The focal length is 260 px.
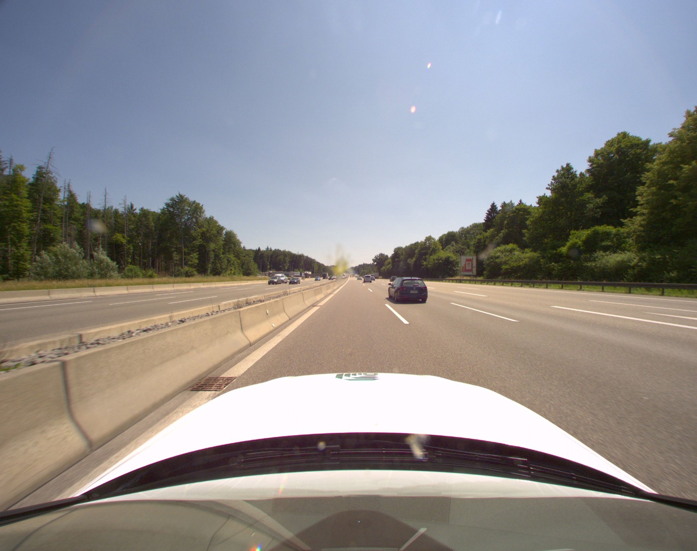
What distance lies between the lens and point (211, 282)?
44572 mm

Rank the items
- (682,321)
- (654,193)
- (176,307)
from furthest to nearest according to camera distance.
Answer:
(654,193), (176,307), (682,321)

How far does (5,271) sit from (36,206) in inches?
730

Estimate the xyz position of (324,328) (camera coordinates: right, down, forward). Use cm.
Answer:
(-85, 161, 778)

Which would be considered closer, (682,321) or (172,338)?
(172,338)

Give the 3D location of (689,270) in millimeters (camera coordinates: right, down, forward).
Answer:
(24736, -271, 19213)

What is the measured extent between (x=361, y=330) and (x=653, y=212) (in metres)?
32.3

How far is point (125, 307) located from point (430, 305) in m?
17.1

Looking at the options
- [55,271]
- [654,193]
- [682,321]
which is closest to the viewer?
[682,321]

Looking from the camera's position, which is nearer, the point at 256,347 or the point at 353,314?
the point at 256,347

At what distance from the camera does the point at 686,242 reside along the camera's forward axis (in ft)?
73.6

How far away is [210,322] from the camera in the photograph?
4661mm

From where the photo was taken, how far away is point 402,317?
9.66m

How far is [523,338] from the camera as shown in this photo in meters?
6.17

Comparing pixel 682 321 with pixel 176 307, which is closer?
pixel 682 321

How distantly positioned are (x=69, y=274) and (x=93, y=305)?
3190 cm

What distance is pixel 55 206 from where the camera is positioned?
50.7 meters

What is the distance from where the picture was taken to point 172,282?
1669 inches

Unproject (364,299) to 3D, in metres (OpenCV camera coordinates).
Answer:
(0.76, 1.68, 17.61)

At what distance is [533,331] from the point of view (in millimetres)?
6858

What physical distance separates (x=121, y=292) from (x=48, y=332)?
80.2 feet

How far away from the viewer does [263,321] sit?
7.20m

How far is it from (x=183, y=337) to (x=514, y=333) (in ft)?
23.9
